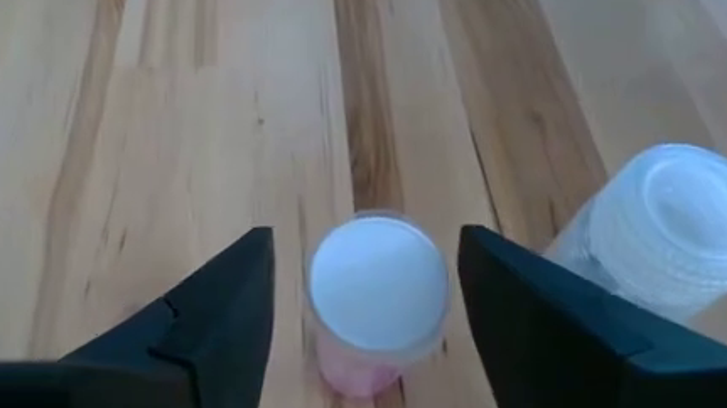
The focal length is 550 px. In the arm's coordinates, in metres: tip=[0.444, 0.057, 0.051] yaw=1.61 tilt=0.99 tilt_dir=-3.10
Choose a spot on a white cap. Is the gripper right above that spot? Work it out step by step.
White cap: pixel (378, 277)
Spot straight below the gripper: (378, 249)
Offset right in the image: about -0.001 m
Offset up in the image: about -0.008 m
Image right, in the arm's axes = (cos(yaw), sin(yaw)) = (cos(1.61), sin(1.61)) = (-0.039, 0.999)
Image up, in the arm's axes = (-sin(yaw), cos(yaw)) = (-0.999, -0.039)
Move = offset right * image right + offset up * image up = -0.001 * (-0.039, 0.999) + (-0.008) * (-0.999, -0.039) = (0.008, -0.001) m
New position = tip + move = (0.444, 0.057) + (0.008, -0.001) = (0.452, 0.056) m
Distance to move = sqrt(0.008^2 + (-0.001)^2) = 0.008 m
Lined up (within 0.02 m)? 0.008 < 0.02, so yes
